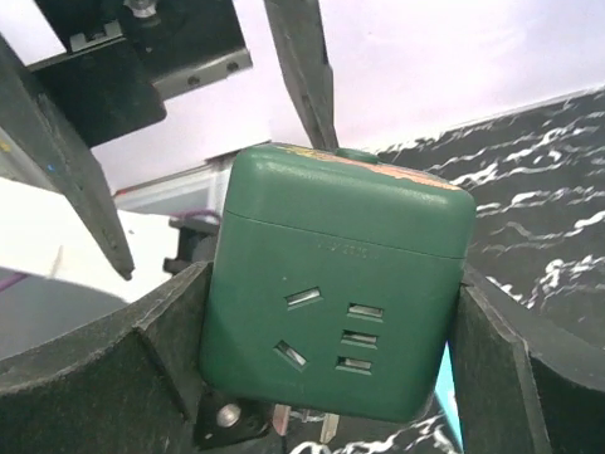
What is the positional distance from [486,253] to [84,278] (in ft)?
1.21

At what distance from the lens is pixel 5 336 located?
677 mm

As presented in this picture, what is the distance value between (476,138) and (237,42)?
1.570ft

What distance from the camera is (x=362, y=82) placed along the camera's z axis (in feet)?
2.34

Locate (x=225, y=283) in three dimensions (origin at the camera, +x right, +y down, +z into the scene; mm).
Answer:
(-16, 12, 123)

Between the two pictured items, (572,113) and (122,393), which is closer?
(122,393)

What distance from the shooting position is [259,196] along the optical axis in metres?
0.12

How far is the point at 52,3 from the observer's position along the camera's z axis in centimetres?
22.0

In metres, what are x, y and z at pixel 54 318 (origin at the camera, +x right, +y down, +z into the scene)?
(-0.287, 0.107, 0.671)

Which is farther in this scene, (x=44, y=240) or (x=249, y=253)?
(x=44, y=240)

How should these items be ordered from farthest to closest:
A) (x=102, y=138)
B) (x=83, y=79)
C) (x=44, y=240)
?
(x=44, y=240)
(x=102, y=138)
(x=83, y=79)

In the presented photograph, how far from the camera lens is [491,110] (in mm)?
698

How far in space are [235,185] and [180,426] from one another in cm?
5.3

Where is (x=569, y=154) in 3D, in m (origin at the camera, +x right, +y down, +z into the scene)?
(0.310, -0.085, 0.602)

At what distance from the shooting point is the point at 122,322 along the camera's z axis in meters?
0.10

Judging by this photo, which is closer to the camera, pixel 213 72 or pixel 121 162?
pixel 213 72

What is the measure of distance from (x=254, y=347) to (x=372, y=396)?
29mm

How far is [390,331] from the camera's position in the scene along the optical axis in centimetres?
12.0

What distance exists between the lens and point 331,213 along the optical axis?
0.383ft

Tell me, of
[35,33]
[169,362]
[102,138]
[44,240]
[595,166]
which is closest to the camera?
[169,362]

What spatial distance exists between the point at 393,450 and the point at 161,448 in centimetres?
37.1

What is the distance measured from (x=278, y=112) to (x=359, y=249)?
648 mm

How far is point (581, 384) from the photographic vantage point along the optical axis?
6.1 cm
